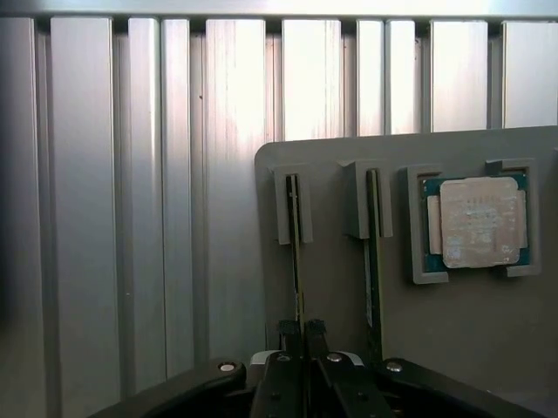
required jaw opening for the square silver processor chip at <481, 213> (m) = 0.042
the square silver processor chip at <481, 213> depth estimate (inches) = 6.4
